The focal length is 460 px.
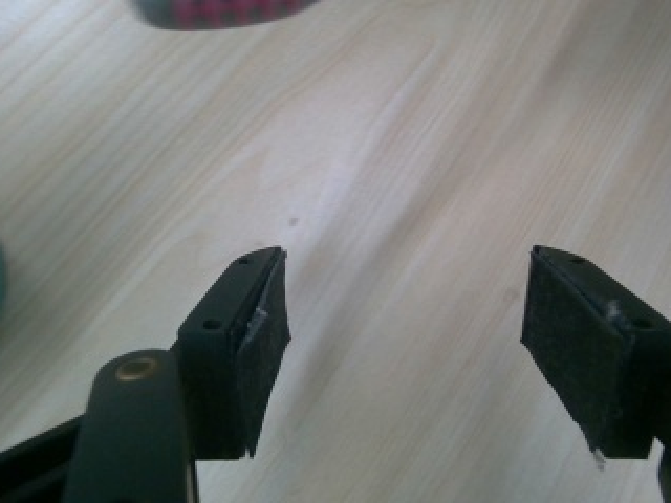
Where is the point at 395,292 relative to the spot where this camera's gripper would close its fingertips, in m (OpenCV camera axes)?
(0.005, 0.008, 0.053)

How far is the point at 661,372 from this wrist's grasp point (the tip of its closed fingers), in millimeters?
57

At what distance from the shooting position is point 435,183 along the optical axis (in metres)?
0.175

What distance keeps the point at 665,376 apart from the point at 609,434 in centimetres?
1.3

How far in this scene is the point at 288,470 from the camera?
150 mm

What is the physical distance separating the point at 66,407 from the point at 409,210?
136 mm

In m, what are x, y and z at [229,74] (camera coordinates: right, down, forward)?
(-0.043, -0.072, 0.187)

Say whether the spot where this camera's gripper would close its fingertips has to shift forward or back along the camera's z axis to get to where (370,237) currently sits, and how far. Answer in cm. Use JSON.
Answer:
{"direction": "forward", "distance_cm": 5.8}

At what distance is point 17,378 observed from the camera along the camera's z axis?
0.513 feet

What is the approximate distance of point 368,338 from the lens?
160 mm

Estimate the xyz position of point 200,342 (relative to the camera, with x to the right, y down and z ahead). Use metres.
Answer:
(-0.020, 0.014, 0.069)

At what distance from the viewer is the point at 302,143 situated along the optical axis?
179mm

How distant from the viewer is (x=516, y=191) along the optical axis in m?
0.175

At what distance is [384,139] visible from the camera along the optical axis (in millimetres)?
180

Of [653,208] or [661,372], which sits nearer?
[661,372]

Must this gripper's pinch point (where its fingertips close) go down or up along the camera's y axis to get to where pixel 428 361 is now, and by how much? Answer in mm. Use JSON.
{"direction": "down", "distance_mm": 32}

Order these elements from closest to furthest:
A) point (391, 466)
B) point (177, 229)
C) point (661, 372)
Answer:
point (661, 372), point (391, 466), point (177, 229)

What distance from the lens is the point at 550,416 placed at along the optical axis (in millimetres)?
154

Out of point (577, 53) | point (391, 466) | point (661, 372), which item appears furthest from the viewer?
point (577, 53)

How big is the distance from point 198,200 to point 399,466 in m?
0.119

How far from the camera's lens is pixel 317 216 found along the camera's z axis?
6.75 inches

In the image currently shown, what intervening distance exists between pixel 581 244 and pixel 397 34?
11.6cm

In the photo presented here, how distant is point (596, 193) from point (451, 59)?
82 millimetres

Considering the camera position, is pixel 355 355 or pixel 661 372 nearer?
pixel 661 372

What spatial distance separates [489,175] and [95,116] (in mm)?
156

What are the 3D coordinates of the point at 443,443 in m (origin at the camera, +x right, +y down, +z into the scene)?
(0.037, 0.065, 0.151)

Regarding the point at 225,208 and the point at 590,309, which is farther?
the point at 225,208
